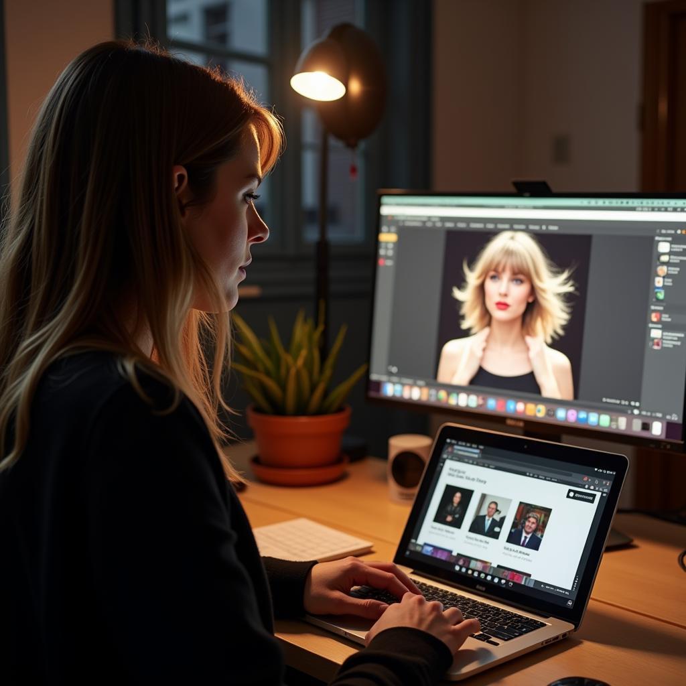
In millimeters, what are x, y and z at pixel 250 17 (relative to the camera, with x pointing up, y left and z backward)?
(989, 282, -2666)

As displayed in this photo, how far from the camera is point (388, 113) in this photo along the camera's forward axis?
297 cm

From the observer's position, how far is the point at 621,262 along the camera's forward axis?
4.26ft

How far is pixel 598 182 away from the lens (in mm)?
3086

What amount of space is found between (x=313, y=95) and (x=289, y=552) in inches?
33.0

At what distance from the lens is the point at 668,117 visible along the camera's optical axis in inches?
115

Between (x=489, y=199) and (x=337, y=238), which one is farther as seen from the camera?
(x=337, y=238)

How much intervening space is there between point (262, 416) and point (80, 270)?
842 mm

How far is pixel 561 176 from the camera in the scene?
3199 millimetres

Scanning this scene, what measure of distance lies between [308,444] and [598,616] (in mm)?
682

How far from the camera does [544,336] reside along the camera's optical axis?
4.48ft

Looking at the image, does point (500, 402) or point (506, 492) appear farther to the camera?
point (500, 402)

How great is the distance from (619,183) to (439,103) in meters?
0.68

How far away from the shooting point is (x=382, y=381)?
5.10 ft

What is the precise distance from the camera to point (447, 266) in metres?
1.47

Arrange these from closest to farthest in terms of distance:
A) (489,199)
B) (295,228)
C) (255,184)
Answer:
(255,184) < (489,199) < (295,228)

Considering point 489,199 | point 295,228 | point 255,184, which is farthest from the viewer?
point 295,228

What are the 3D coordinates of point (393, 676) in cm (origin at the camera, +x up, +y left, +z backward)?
(-31, -5, -81)

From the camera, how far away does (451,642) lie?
899mm

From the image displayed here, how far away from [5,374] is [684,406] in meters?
0.90

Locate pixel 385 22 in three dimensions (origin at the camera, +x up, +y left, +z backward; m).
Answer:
(1.07, -0.14, -2.93)

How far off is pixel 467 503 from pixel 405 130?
201cm
